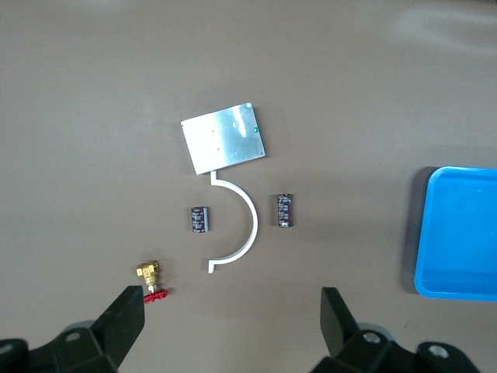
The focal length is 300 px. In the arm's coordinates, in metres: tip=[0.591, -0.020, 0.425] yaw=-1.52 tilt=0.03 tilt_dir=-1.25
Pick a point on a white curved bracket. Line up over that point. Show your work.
White curved bracket: at (218, 183)
Spot straight below the gripper: (239, 204)
Gap right in the picture ~ -0.038 m
Gap up in the picture ~ 0.044 m
Picture right, in the arm's axes = (cos(yaw), sin(yaw)) = (cos(-1.52), sin(-1.52)) = (0.051, -0.999)
Picture up, in the arm's axes = (-sin(yaw), cos(yaw)) = (0.999, 0.051)
Move = gap right * picture right + gap up * picture up = -0.038 * (0.051, -0.999) + 0.044 * (0.999, 0.051) = (0.042, 0.040) m
Goal = tip + move = (0.591, -0.020) + (0.042, 0.040) = (0.633, 0.020) m
Distance to move = sqrt(0.042**2 + 0.040**2) = 0.058 m
Lined up to begin with (within 0.02 m)? 0.058 >= 0.02, so no
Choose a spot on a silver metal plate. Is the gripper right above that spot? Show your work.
Silver metal plate: at (223, 139)
Spot straight below the gripper: (239, 204)
Gap right in the picture ~ -0.026 m
Gap up in the picture ~ 0.122 m
Picture right, in the arm's axes = (cos(yaw), sin(yaw)) = (cos(-1.52), sin(-1.52)) = (0.051, -0.999)
Picture up, in the arm's axes = (-sin(yaw), cos(yaw)) = (0.999, 0.051)
Move = gap right * picture right + gap up * picture up = -0.026 * (0.051, -0.999) + 0.122 * (0.999, 0.051) = (0.121, 0.032) m
Goal = tip + move = (0.591, -0.020) + (0.121, 0.032) = (0.712, 0.012) m
Distance to move = sqrt(0.121**2 + 0.032**2) = 0.125 m
Lined up (within 0.02 m)? 0.125 >= 0.02, so no
